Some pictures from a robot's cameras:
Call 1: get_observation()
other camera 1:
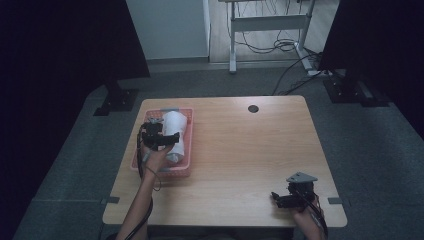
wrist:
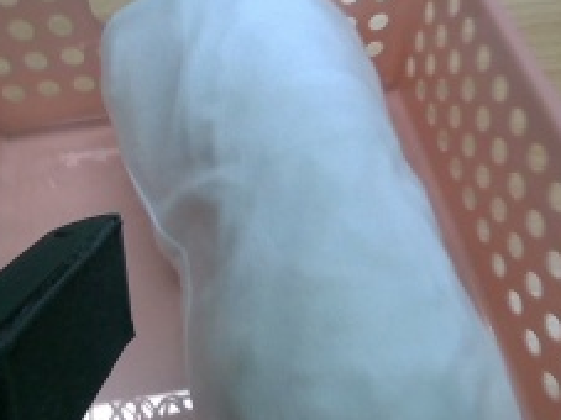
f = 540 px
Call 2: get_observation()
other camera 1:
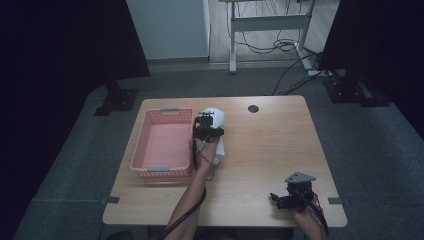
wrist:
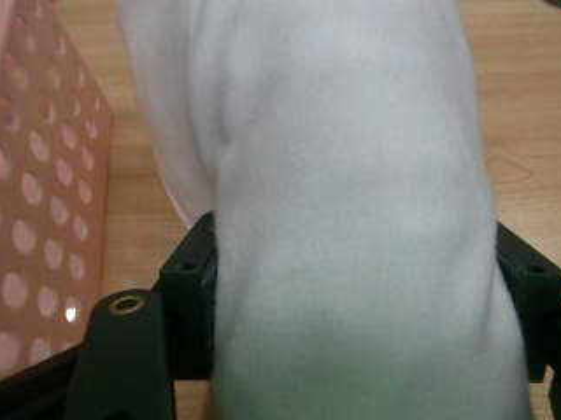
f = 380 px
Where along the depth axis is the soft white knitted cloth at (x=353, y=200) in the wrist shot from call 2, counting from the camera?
6.2 cm.
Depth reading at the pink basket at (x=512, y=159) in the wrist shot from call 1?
17.9 cm.
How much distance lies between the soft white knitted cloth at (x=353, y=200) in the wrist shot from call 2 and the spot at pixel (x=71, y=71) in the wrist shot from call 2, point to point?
13.9 cm.
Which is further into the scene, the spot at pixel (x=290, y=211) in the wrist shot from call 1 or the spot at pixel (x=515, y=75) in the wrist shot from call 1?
The spot at pixel (x=515, y=75) in the wrist shot from call 1.
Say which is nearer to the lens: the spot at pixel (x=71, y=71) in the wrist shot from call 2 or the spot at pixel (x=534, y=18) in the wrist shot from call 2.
The spot at pixel (x=71, y=71) in the wrist shot from call 2.
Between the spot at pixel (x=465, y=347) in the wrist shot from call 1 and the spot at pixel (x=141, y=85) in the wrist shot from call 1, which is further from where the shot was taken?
The spot at pixel (x=141, y=85) in the wrist shot from call 1.
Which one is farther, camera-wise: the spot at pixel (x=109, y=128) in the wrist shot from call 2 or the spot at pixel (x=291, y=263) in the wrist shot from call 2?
The spot at pixel (x=109, y=128) in the wrist shot from call 2.
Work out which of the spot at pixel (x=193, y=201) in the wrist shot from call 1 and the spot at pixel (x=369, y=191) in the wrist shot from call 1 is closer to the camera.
The spot at pixel (x=369, y=191) in the wrist shot from call 1.
